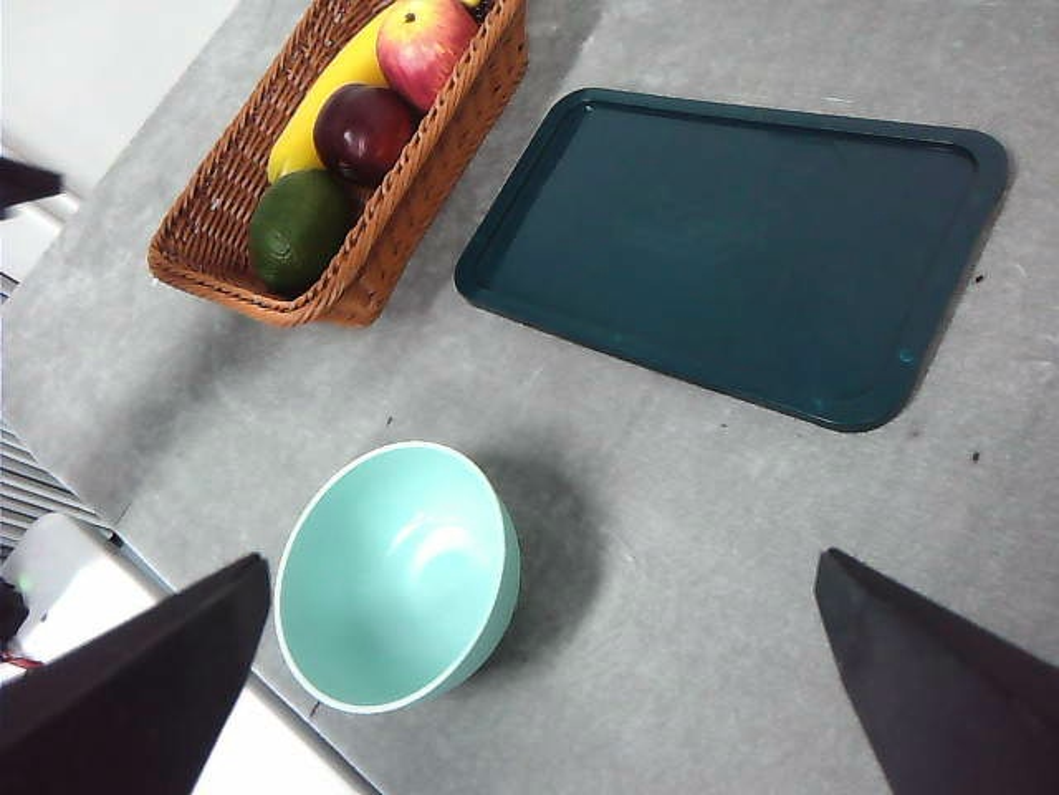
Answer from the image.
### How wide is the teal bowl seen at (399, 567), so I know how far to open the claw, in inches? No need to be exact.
5in wide.

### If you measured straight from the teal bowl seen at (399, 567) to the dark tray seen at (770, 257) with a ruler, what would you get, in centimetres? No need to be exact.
The distance is about 25cm.

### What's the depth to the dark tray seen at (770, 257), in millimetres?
Depth: 379mm.

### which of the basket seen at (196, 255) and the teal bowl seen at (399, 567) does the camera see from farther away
That's the basket.

